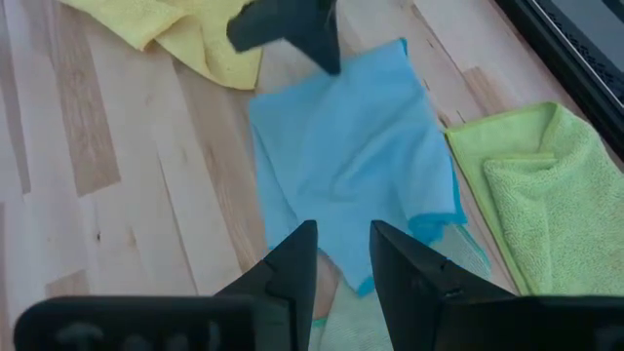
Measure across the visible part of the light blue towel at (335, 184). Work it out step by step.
Real span ~ 18.1 cm
Edge pixels: (263, 213), (443, 142)
Span in pixels = sqrt((443 - 263)**2 + (213 - 142)**2) = 193 px
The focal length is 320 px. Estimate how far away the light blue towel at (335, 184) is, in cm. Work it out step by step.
Depth = focal length * real span / span in pixels = 320 * 18.1 / 193 = 30.0 cm
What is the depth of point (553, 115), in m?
0.334
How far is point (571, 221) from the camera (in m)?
0.302
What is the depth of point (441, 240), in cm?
29.0
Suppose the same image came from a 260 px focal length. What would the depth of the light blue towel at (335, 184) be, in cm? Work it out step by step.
Depth = focal length * real span / span in pixels = 260 * 18.1 / 193 = 24.4 cm
